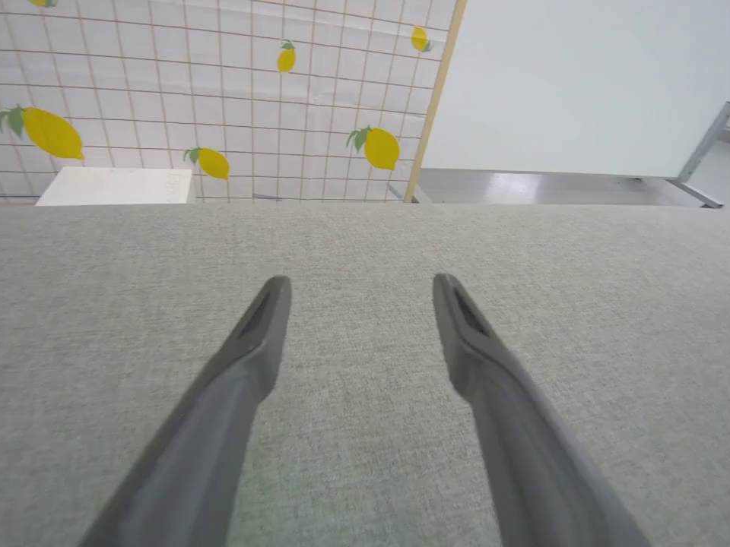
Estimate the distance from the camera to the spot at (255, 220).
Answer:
0.230 m
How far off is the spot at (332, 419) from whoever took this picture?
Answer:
0.132 m
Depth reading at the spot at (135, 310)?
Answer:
0.154 m
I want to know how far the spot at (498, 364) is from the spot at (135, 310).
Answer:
0.147 m
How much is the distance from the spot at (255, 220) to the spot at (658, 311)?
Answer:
0.247 m
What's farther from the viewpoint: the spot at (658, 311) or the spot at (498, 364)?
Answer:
The spot at (658, 311)
